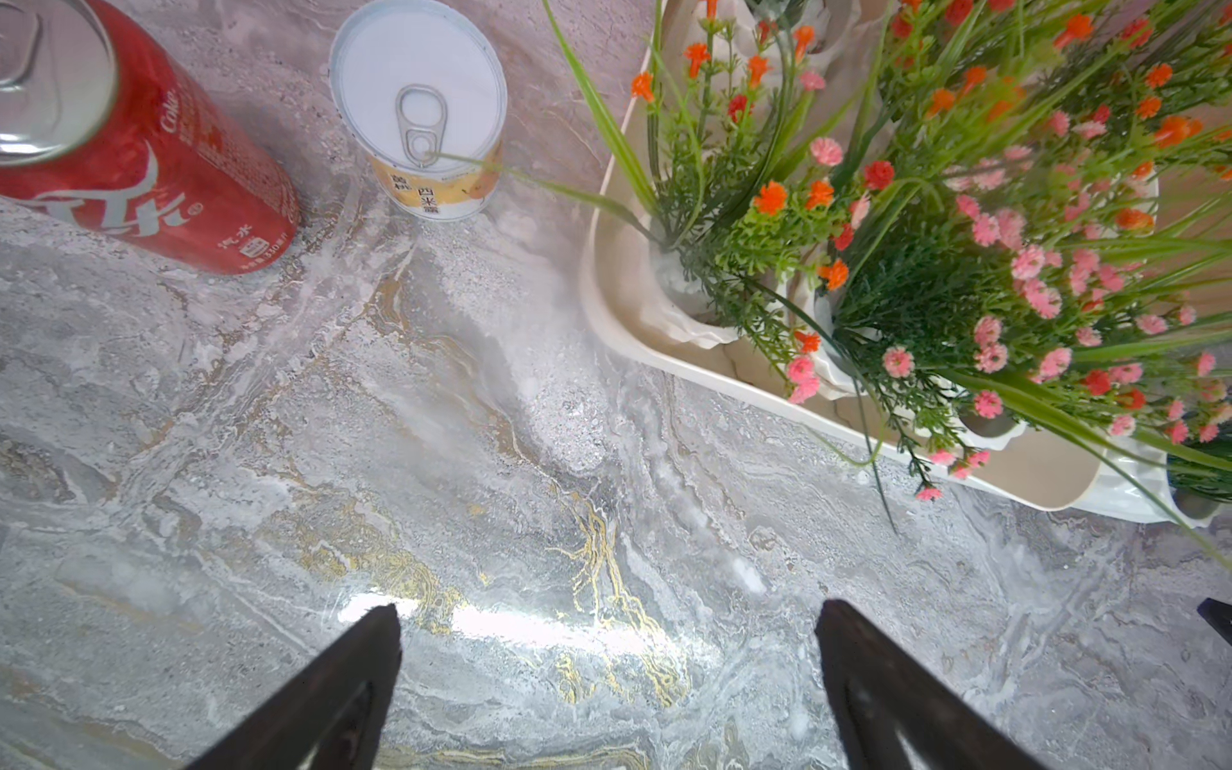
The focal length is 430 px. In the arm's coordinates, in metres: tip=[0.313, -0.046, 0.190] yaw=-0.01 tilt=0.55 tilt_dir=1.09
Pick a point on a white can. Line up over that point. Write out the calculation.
White can: at (428, 113)
Spot straight below the gripper: (534, 471)
Error right in the picture ≈ -0.054 m
Error up in the picture ≈ 0.165 m
Picture right, in the arm's axes = (cos(yaw), sin(yaw)) = (cos(-0.01), sin(-0.01)) = (1.000, -0.010)
Picture up, in the arm's axes = (-sin(yaw), cos(yaw)) = (0.010, 1.000)
Move = error right × picture right + error up × picture up = -0.054 × (1.000, -0.010) + 0.165 × (0.010, 1.000) = (-0.052, 0.166) m
New position = tip + move = (0.313, -0.046) + (-0.052, 0.166) = (0.261, 0.120) m
Distance to move = √((-0.052)² + 0.166²) = 0.174 m
Lined up before the move (within 0.02 m)? 0.174 ≥ 0.02, so no
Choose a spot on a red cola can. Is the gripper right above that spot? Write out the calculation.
Red cola can: at (152, 181)
Spot straight below the gripper: (534, 471)
Error right in the picture ≈ -0.133 m
Error up in the picture ≈ 0.112 m
Picture right, in the arm's axes = (cos(yaw), sin(yaw)) = (cos(-0.01), sin(-0.01)) = (1.000, -0.010)
Picture up, in the arm's axes = (-sin(yaw), cos(yaw)) = (0.010, 1.000)
Move = error right × picture right + error up × picture up = -0.133 × (1.000, -0.010) + 0.112 × (0.010, 1.000) = (-0.132, 0.113) m
New position = tip + move = (0.313, -0.046) + (-0.132, 0.113) = (0.181, 0.067) m
Distance to move = √((-0.132)² + 0.113²) = 0.174 m
Lined up (within 0.02 m)? 0.174 ≥ 0.02, so no
